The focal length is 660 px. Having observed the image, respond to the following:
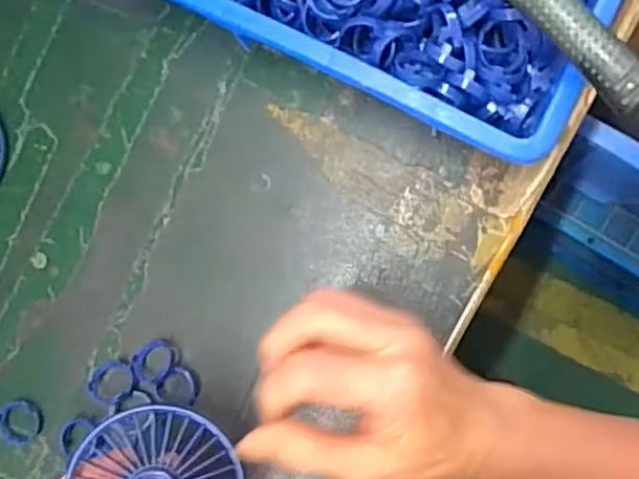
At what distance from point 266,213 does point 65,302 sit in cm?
14.6

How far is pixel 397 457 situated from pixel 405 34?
0.219 metres

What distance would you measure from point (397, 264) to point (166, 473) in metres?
0.179

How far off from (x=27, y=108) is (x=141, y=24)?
3.64 inches

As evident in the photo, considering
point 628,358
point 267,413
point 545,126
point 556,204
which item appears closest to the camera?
point 267,413

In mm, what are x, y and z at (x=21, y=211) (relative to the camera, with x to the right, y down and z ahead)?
(-191, -16, 456)

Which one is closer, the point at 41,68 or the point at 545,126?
the point at 545,126

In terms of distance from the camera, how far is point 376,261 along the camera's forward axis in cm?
41.5

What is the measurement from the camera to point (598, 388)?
39.76 inches

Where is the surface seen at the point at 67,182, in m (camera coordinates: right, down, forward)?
(-0.159, -0.034, 0.451)

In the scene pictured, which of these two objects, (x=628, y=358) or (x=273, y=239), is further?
(x=628, y=358)

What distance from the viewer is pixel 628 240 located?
0.735 m

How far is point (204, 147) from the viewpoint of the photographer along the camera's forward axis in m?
0.435

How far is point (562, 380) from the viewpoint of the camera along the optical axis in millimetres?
1022

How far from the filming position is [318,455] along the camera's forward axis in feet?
0.984

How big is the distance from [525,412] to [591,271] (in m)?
0.736

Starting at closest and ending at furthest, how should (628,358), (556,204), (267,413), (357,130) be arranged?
(267,413) → (357,130) → (556,204) → (628,358)

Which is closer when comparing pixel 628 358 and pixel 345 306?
pixel 345 306

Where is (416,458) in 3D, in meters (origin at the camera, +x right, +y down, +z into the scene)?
(0.046, 0.103, 0.300)

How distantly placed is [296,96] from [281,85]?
0.012m

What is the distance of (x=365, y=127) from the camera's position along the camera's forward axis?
41.7 centimetres

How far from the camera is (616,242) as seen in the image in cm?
74.0

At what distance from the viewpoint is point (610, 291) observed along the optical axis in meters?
0.985
